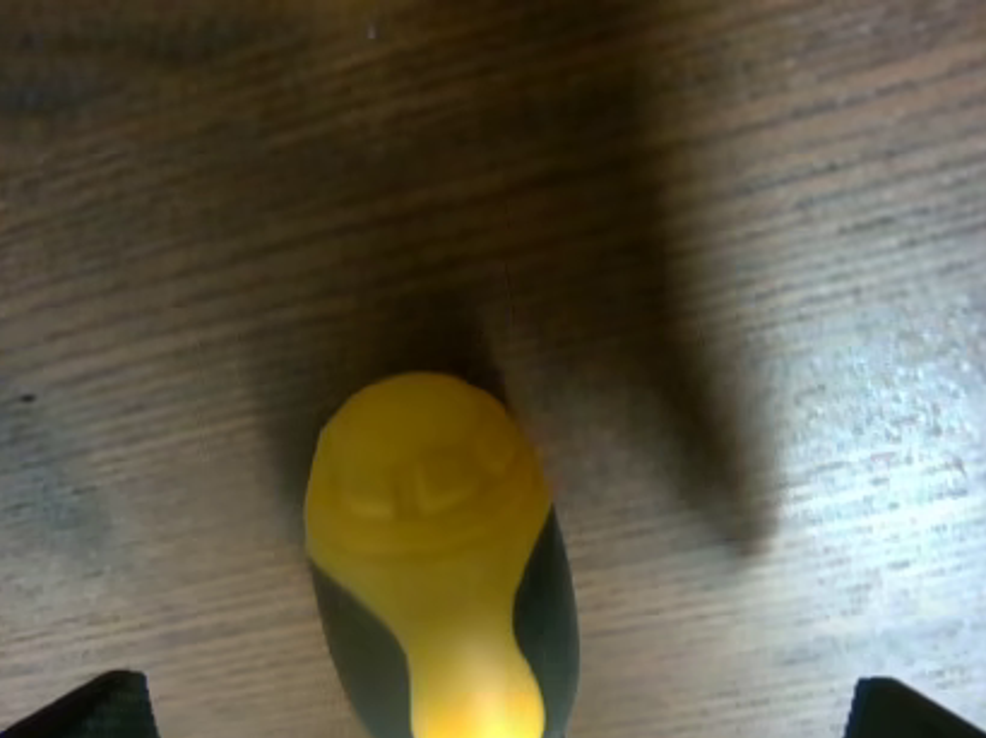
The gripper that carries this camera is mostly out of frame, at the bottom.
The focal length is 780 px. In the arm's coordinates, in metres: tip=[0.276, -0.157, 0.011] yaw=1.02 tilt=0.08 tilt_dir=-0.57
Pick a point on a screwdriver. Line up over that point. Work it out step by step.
Screwdriver: pixel (429, 554)
Spot straight below the gripper: (496, 716)
Gap right in the image ≈ -0.006 m
Gap up in the image ≈ 0.028 m
Image right, in the arm's axes = (cos(yaw), sin(yaw)) = (cos(1.02), sin(1.02)) = (0.523, 0.852)
Image up, in the arm's axes = (-sin(yaw), cos(yaw)) = (-0.852, 0.523)
Move = gap right * image right + gap up * image up = -0.006 * (0.523, 0.852) + 0.028 * (-0.852, 0.523) = (-0.027, 0.010) m
Goal = tip + move = (0.276, -0.157) + (-0.027, 0.010) = (0.249, -0.147) m
Distance to move = sqrt((-0.027)^2 + 0.010^2) = 0.029 m
Already lined up (within 0.02 m)? 0.029 >= 0.02, so no
